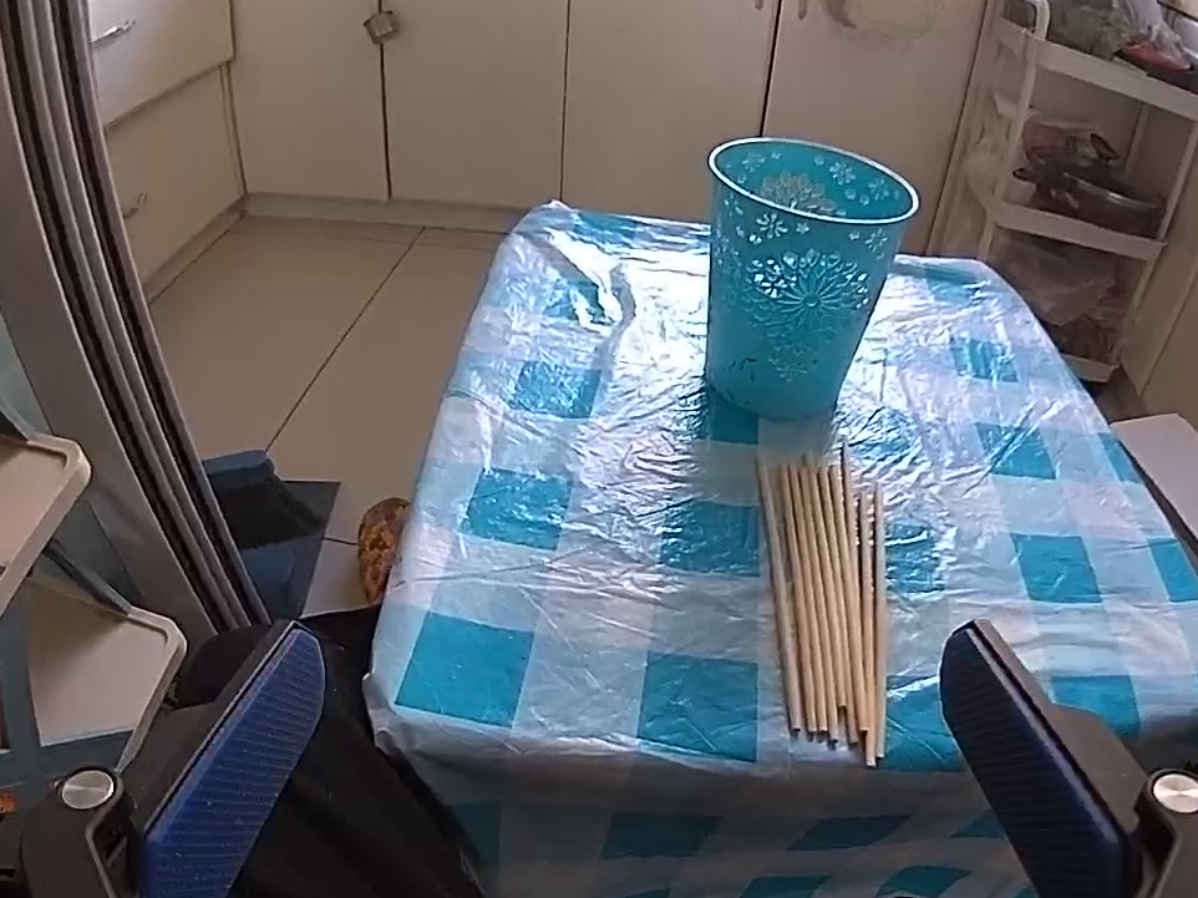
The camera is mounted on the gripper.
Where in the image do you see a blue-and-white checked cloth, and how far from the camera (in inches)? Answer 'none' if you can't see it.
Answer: (584, 563), 16.1 in
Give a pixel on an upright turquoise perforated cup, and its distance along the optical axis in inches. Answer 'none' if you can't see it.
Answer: (802, 277), 17.3 in
